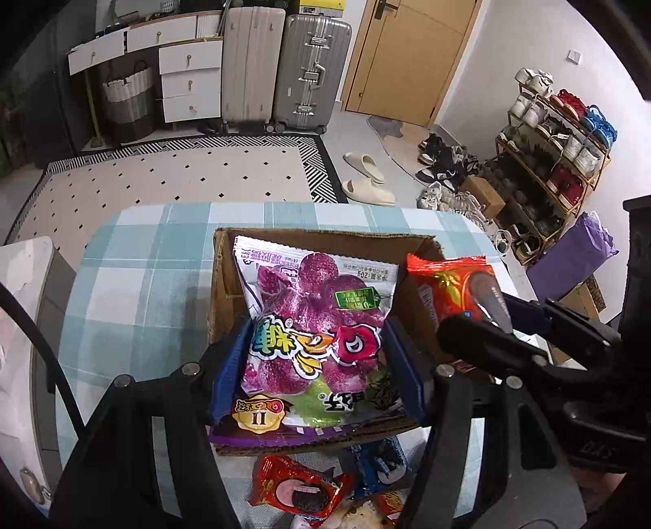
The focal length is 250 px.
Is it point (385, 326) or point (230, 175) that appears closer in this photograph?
point (385, 326)

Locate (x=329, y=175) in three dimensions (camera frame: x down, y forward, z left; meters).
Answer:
(-0.447, 1.324, -0.057)

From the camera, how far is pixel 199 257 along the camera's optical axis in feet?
1.009

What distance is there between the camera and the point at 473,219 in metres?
1.253

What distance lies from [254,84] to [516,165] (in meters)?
1.923

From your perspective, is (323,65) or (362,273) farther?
(323,65)

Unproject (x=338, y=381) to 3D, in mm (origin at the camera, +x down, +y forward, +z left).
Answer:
(53, 98, -8)

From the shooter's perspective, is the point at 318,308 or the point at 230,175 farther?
the point at 230,175

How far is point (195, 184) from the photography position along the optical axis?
3.625ft

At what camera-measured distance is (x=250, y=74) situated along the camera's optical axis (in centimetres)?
117.8

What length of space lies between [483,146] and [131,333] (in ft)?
8.784

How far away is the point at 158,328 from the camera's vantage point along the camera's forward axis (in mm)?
240

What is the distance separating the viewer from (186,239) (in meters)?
0.320

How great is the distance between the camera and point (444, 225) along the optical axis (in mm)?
401

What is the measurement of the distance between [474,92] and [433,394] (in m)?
2.888

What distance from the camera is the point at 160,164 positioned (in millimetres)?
1165

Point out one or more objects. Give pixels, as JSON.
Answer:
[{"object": "cardboard box", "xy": [228, 285]}]

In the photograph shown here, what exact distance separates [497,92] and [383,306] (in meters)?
2.645
